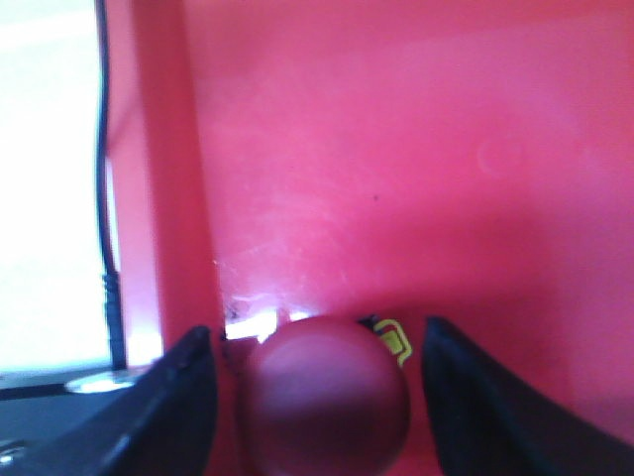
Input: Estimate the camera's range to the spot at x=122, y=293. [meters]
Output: About 0.161 meters from the camera.
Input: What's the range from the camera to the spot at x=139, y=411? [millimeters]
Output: The camera is 79 millimeters from the spot at x=139, y=411.
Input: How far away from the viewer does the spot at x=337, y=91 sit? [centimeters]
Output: I'd estimate 19.4 centimeters.
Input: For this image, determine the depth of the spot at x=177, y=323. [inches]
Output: Estimated at 6.5 inches.
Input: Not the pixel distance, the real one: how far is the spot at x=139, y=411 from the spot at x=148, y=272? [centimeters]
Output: My estimate is 8.7 centimeters.
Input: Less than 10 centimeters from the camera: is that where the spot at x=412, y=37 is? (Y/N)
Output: N.
